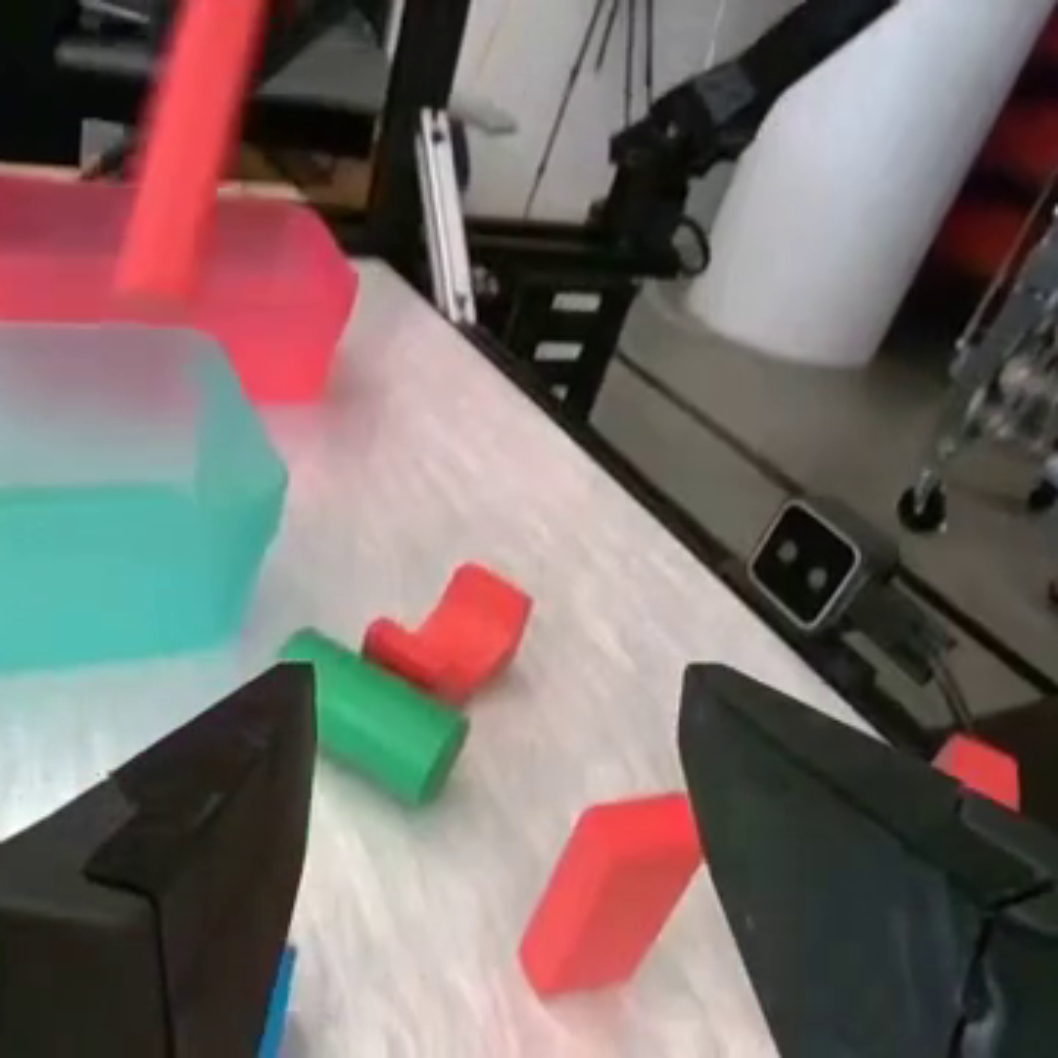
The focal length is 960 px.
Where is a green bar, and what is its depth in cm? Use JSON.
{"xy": [392, 733], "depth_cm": 28.1}
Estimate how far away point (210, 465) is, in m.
0.378
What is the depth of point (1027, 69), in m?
3.193
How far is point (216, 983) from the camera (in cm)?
6.9
